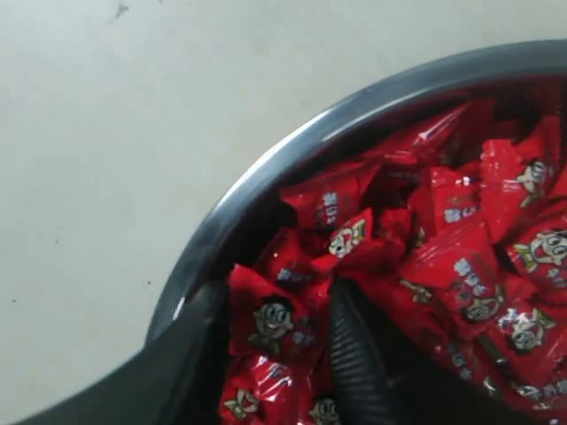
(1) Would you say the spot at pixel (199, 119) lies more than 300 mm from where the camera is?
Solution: nope
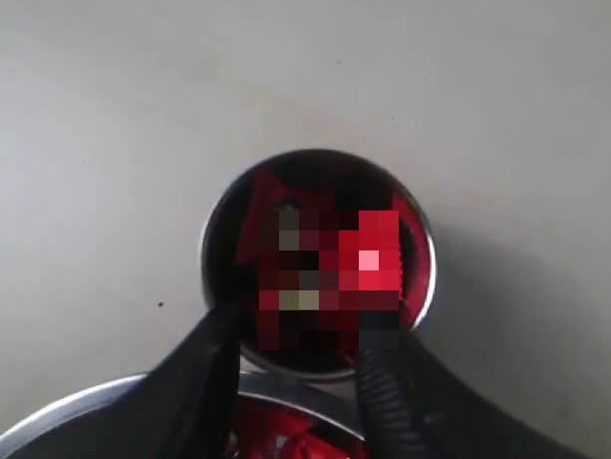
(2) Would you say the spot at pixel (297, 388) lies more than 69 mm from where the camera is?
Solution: yep
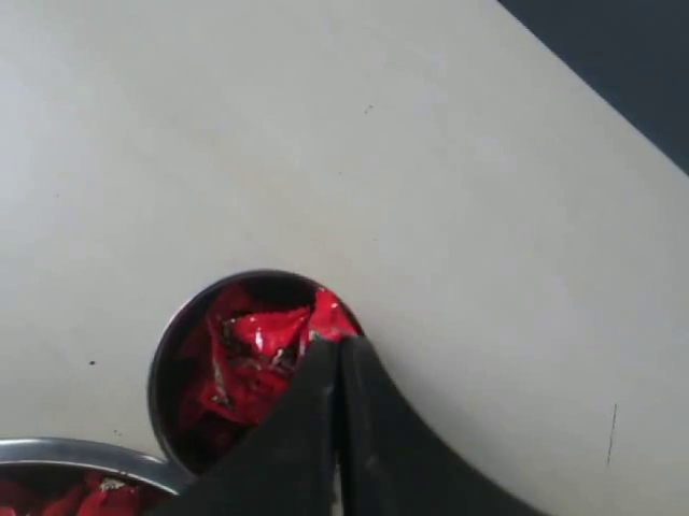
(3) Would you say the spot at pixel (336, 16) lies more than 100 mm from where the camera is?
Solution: yep
